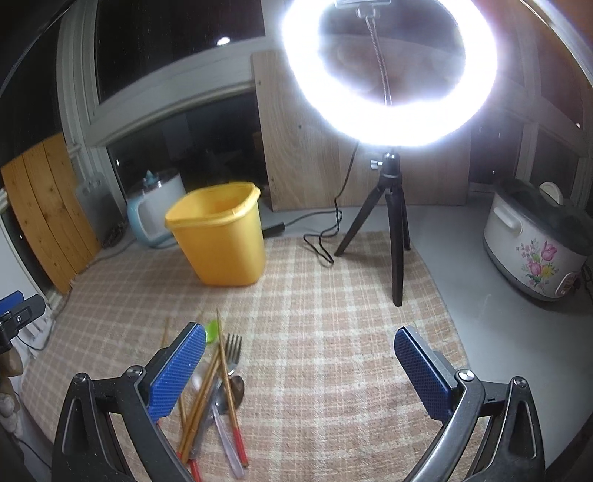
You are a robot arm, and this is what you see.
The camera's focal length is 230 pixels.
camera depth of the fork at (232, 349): 28.0 cm.
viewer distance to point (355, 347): 26.7 cm.
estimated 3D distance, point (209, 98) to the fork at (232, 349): 58.1 cm.
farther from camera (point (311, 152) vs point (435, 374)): Point (311, 152).
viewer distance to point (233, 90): 44.1 cm.
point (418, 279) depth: 33.9 cm.
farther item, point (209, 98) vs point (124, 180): Point (124, 180).
